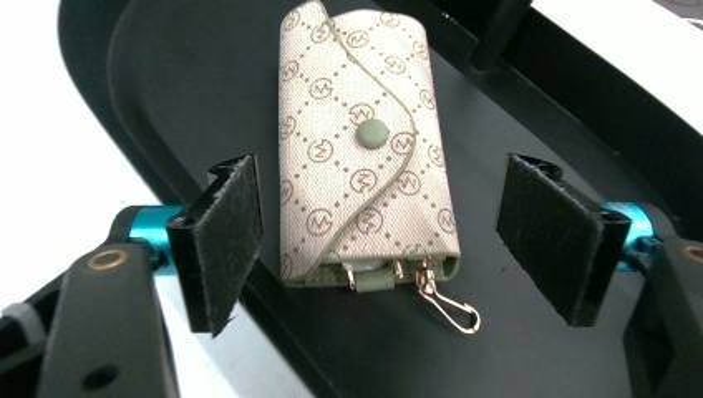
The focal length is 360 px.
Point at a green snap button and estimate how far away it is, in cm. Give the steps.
Pixel: (372, 130)
Edge pixels: (357, 134), (388, 134)
Size in the image = 388 - 357 = 31 px
Actual size ≈ 1.0 cm
Depth = focal length * actual size / size in the image = 360 * 1.0 / 31 = 11.6 cm
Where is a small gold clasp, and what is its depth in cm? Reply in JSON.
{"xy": [425, 282], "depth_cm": 12.3}
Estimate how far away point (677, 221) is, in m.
0.143
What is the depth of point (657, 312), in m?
0.062
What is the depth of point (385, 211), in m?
0.115
